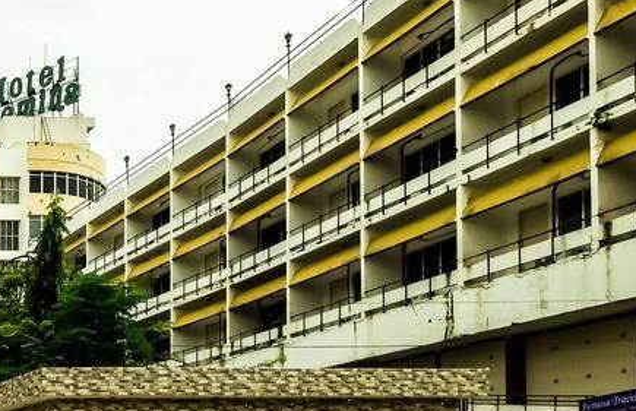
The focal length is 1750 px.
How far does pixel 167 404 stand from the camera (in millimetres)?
35924

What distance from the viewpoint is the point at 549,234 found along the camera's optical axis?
56.1 meters

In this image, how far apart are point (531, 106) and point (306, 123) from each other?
2150 centimetres

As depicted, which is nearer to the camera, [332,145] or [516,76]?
[516,76]

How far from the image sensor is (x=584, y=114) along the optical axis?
52.5 meters

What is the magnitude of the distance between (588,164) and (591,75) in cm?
276

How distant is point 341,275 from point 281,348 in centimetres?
444

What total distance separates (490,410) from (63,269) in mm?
16483

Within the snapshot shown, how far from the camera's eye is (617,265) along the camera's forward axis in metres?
49.8

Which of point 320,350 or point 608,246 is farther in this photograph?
point 320,350

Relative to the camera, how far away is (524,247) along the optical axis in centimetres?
5618

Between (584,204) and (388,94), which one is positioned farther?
(388,94)

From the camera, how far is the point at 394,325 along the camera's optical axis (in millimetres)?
64865

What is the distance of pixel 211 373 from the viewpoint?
3605cm

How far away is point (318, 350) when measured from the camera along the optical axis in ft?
238

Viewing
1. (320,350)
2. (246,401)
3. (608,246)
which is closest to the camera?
(246,401)

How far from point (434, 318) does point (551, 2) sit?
12.6 meters

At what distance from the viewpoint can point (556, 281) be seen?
53202 mm

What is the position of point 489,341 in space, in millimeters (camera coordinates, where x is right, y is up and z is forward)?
(5904, -4686, 60589)

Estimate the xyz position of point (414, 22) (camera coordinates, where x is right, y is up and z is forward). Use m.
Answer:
(3.68, 6.96, 66.51)

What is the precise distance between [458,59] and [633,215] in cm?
1357

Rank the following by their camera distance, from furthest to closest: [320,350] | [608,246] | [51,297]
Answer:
[320,350] → [51,297] → [608,246]

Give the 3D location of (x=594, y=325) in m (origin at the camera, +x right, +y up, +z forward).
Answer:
(8.56, -3.71, 54.33)
